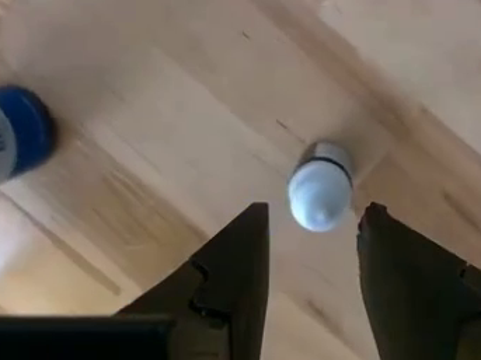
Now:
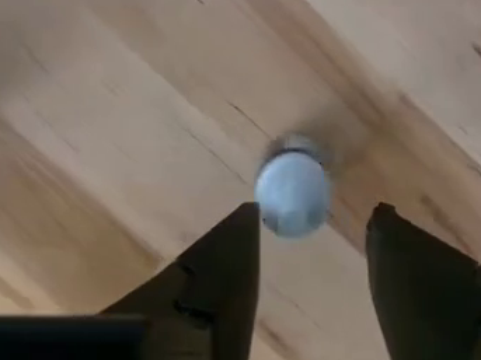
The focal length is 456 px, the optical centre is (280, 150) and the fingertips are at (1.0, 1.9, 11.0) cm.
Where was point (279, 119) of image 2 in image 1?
[314, 130]
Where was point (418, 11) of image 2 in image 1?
[434, 36]
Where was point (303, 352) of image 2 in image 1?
[342, 324]
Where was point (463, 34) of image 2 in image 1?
[474, 53]
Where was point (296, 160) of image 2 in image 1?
[321, 167]
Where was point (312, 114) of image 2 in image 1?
[342, 125]
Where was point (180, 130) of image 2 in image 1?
[234, 143]
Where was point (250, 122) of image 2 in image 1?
[291, 134]
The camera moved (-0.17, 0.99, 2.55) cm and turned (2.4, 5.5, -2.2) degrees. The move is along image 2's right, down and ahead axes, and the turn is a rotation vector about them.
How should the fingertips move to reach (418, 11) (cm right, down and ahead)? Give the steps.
Match in image 1: (434, 36)
Lens distortion: small
Without the rotation = (434, 36) rotated by (-2.4, -5.5, 2.2) degrees = (389, 64)
Parallax in y = 64 - 11 = 53 px
Pixels from centre = 64 - 150 = -86 px
Depth = (focal length · move down - pixels from centre · move ahead) / parallax = (456 · 0.99 - (-86) · 2.55) / 53 = (451.44 - (-219.3)) / 53 = 670.74 / 53 = 12.7 cm
Right of the camera = (x - centre x) · depth / focal length = (418 - 280) · 12.7 / 456 = 3.8 cm
Down from the camera = (y - centre y) · depth / focal length = (11 - 150) · 12.7 / 456 = -3.9 cm
From the fingertips = (right, down, depth) - fingertips = (3.8, -3.9, 12.7) - (1.0, 1.9, 11.0) = (2.8, -5.8, 1.7) cm
Between the fingers? no
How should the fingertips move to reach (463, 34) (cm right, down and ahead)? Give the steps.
Match in image 1: (474, 53)
Lens distortion: small
Without the rotation = (474, 53) rotated by (-2.4, -5.5, 2.2) degrees = (426, 82)
Parallax in y = 82 - 34 = 48 px
Pixels from centre = 82 - 150 = -68 px
Depth = (focal length · move down - pixels from centre · move ahead) / parallax = (456 · 0.99 - (-68) · 2.55) / 48 = (451.44 - (-173.4)) / 48 = 624.84 / 48 = 13.0 cm
Right of the camera = (x - centre x) · depth / focal length = (463 - 280) · 13.0 / 456 = 5.2 cm
Down from the camera = (y - centre y) · depth / focal length = (34 - 150) · 13.0 / 456 = -3.3 cm
From the fingertips = (right, down, depth) - fingertips = (5.2, -3.3, 13.0) - (1.0, 1.9, 11.0) = (4.2, -5.2, 2.0) cm
Between the fingers? no
